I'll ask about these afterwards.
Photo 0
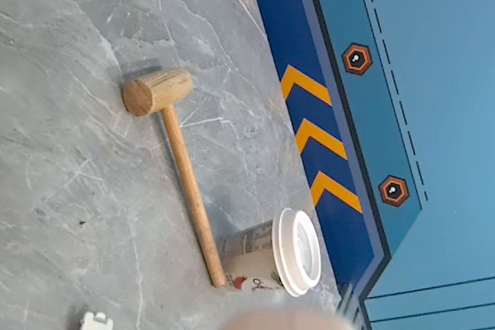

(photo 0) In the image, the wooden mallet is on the left.
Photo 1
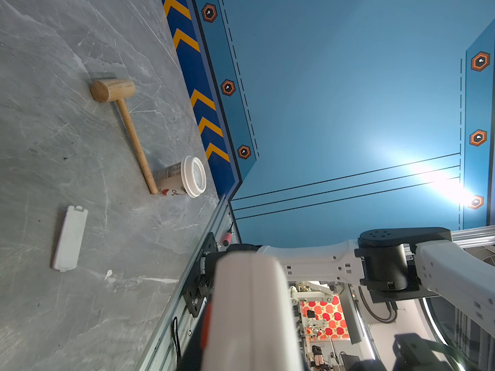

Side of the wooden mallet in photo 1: left.
